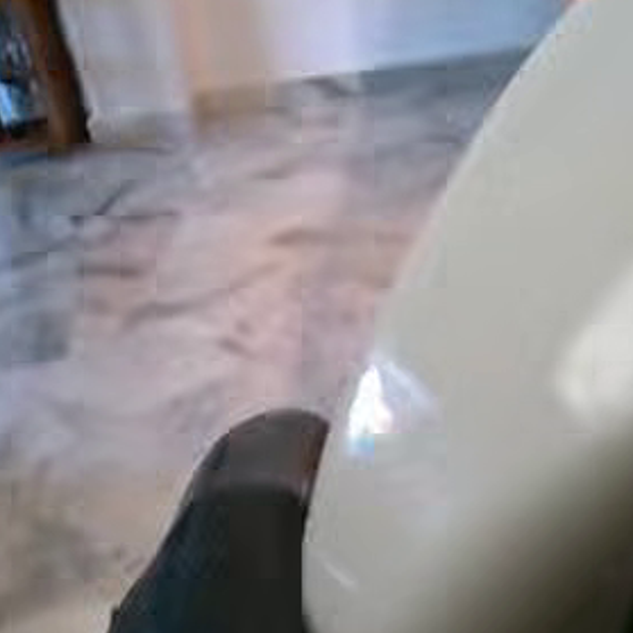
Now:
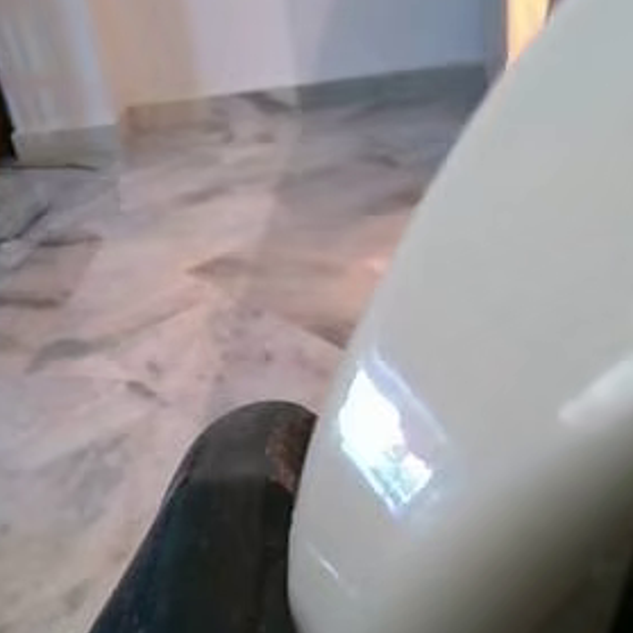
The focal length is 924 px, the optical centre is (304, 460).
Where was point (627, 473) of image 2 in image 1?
on the gripper
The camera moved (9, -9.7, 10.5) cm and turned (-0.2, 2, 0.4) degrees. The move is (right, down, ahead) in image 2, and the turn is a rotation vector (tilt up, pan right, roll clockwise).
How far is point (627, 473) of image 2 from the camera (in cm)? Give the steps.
In image 1: it moves with the camera, so can't triangulate
Estimated depth ≈ 6.4 cm
